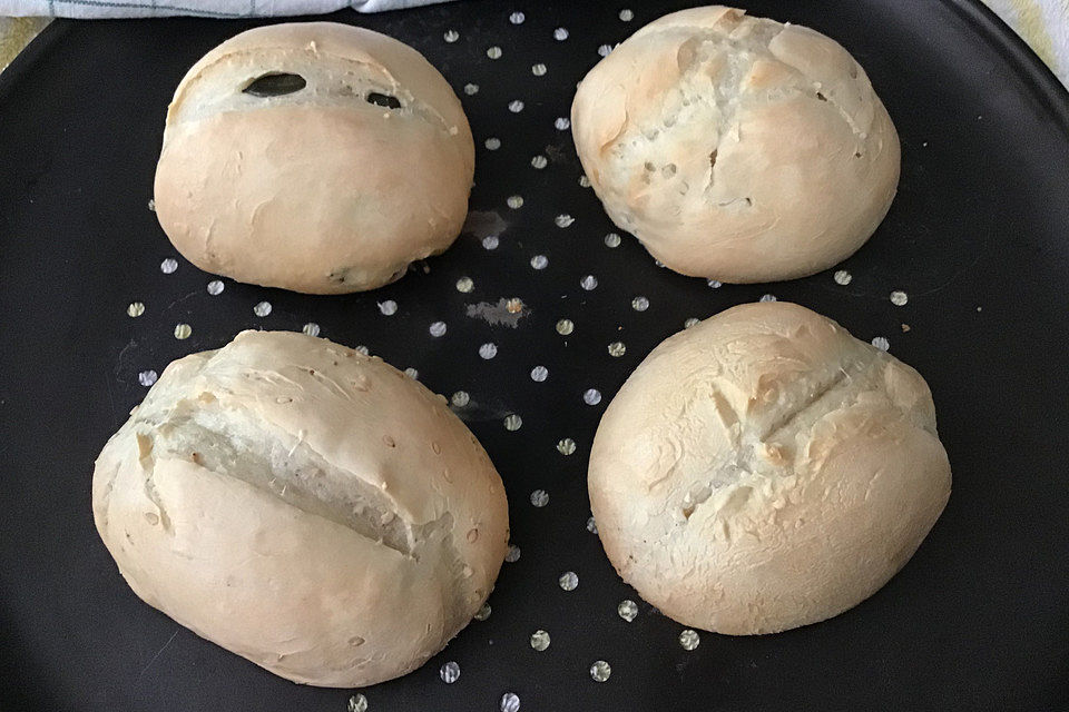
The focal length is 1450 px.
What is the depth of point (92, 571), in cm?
40.6
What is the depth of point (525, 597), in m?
0.40
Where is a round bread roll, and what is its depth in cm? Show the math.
Pixel: (303, 508)
Edges: (106, 445), (497, 572)
Span in the image = √((497 − 106)² + (572 − 445)²) = 411 px
True span ≈ 10.5 cm
Depth = focal length × true span / span in the image = 1450 × 10.5 / 411 = 37.0 cm
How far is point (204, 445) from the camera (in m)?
0.37
